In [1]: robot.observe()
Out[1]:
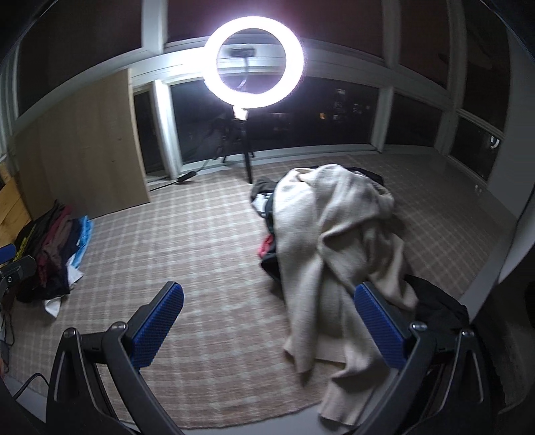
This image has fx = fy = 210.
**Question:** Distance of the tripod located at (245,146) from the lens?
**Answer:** 548 mm

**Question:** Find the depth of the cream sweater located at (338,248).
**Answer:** 287 mm

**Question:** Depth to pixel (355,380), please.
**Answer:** 214 mm

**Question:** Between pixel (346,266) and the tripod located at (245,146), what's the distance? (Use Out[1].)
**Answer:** 427 mm

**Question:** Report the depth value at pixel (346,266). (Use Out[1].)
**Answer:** 274 mm

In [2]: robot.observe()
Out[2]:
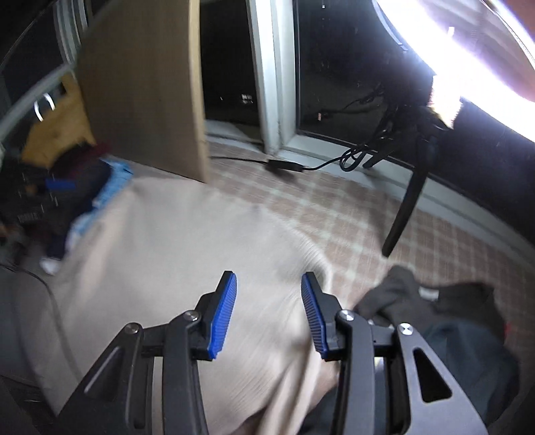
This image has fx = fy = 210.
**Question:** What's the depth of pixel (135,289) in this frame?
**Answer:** 235 mm

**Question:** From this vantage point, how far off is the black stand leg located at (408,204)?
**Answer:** 186 mm

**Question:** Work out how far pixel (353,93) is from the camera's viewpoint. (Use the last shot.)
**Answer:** 246 mm

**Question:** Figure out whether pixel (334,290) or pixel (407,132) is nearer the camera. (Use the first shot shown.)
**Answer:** Pixel (334,290)

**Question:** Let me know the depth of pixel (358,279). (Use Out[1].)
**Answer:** 268 mm

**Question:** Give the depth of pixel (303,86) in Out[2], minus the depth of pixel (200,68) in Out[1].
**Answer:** -129 mm

